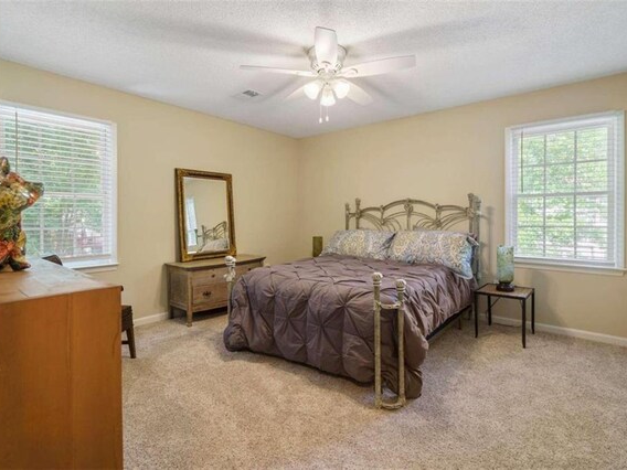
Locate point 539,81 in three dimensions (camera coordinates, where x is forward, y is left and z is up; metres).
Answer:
(3.37, -2.20, 1.50)

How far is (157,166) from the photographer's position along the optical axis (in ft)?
13.3

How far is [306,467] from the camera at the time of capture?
171cm

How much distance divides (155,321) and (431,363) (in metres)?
3.02

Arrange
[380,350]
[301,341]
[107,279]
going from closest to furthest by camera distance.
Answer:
[380,350], [301,341], [107,279]

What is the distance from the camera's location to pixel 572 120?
11.3ft

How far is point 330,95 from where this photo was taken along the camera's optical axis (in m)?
2.92

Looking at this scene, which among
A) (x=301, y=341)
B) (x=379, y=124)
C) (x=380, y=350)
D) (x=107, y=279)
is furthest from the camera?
(x=379, y=124)

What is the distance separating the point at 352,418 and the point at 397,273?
57.1 inches

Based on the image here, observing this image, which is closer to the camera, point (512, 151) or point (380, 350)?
point (380, 350)

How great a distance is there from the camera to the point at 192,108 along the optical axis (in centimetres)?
427

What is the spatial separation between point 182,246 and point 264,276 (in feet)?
5.31

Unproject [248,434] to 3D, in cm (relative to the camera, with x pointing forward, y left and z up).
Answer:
(198, 36, -112)

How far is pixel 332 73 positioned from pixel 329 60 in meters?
0.21

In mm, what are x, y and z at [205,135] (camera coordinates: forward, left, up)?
(4508, 1371, 1276)

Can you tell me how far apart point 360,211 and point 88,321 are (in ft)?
14.4

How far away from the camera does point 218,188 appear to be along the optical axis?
465cm

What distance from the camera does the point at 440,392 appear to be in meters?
2.40

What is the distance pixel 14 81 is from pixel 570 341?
557 cm

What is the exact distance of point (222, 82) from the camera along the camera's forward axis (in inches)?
134

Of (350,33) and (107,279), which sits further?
(107,279)

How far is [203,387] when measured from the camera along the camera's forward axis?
2506 mm
